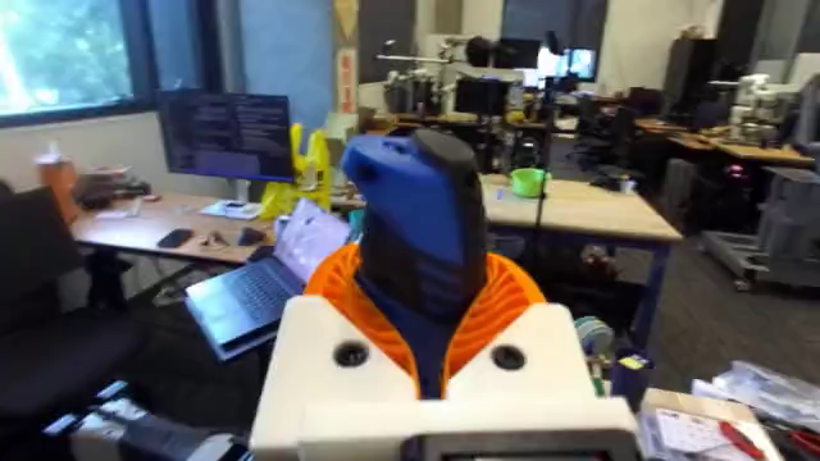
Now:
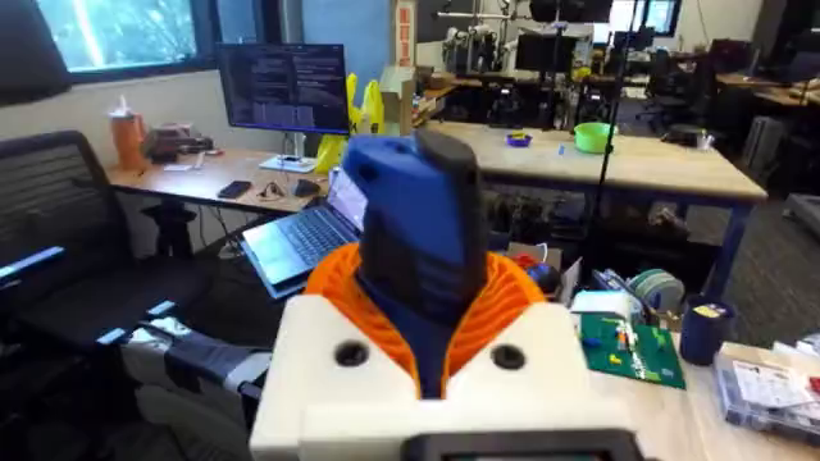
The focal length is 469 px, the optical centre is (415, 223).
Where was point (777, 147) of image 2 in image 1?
[689, 188]
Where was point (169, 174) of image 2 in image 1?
[103, 222]
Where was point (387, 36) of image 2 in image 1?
[329, 82]
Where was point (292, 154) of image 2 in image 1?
[236, 200]
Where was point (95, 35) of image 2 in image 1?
[22, 77]
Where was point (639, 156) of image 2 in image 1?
[570, 201]
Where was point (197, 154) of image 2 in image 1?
[134, 200]
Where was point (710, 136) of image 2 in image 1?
[631, 181]
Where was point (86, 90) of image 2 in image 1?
[12, 133]
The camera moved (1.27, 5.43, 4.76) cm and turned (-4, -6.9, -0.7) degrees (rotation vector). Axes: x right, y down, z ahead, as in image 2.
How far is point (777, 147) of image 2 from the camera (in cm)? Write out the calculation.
Match in image 1: (689, 188)
Lens distortion: small
Corrected for the turn = (689, 188) rotated by (4, 6.9, 0.7) degrees = (774, 154)
Disparity in y = 154 − 147 = 7 px, too small to triangulate
Depth by eye ≈ 483.5 cm
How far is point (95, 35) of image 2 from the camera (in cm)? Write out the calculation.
Match in image 1: (22, 77)
Lens distortion: small
Corrected for the turn = (22, 77) rotated by (4, 6.9, 0.7) degrees = (104, 50)
Disparity in y = 50 − 35 = 15 px
Pixels from centre = 50 − 223 = -173 px
Depth = (focal length × move down − pixels from centre × move ahead) ÷ disparity = (469 × 5.43 − (-173) × 4.76) ÷ 15 = (2546.67 − (-823.48)) ÷ 15 = 3370.15 ÷ 15 = 224.7 cm
